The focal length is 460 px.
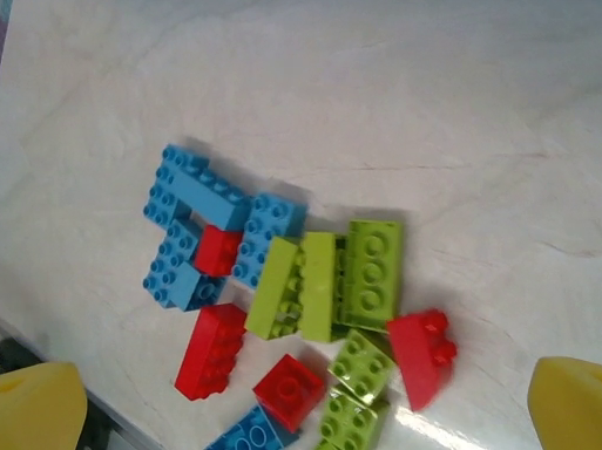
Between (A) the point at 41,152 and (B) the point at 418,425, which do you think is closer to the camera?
(B) the point at 418,425

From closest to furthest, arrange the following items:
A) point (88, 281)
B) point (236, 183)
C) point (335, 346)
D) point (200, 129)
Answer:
point (335, 346) → point (236, 183) → point (200, 129) → point (88, 281)

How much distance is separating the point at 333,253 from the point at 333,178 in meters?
0.060

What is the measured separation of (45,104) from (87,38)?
0.095 m

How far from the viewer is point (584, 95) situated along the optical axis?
0.228m

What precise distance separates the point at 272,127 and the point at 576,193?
19.6 cm

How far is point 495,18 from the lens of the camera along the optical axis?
25.2 cm

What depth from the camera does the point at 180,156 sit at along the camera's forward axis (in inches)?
13.77

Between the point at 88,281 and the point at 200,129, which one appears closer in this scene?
the point at 200,129

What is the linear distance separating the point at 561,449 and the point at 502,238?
175 millimetres

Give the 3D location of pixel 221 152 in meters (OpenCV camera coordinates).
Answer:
(-0.062, -0.056, 0.357)

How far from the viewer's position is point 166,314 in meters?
0.381

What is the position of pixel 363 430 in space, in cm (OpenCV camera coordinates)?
(3.5, 11.6, 26.3)

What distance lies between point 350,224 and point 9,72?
509mm

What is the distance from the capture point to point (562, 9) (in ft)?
0.769

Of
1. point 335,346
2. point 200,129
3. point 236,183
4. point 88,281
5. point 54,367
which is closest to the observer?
point 54,367

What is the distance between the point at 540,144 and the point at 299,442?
23.3 centimetres

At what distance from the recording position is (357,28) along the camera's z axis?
0.298 m

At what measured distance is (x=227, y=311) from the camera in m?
0.326

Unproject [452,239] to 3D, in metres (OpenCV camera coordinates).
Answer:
(0.085, 0.008, 0.260)

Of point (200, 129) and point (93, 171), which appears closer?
point (200, 129)

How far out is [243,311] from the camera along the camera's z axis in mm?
337

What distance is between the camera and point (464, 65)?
260 mm
